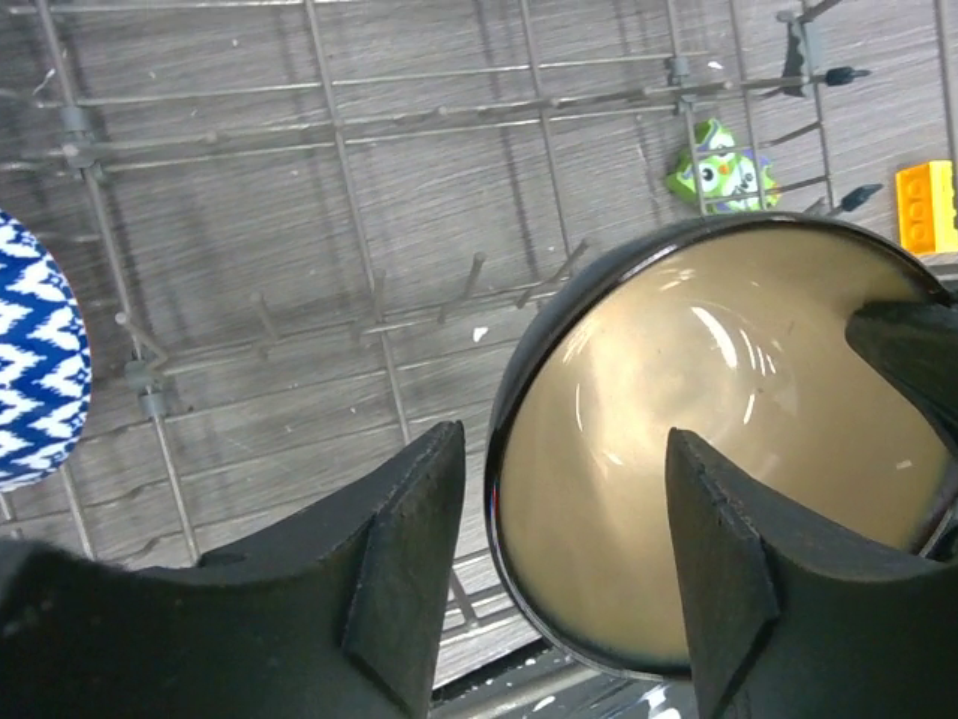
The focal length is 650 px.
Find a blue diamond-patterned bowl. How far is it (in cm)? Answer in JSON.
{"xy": [15, 366], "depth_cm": 21.5}
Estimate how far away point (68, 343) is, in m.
0.227
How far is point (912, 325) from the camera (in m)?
0.149
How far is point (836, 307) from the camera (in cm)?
16.4
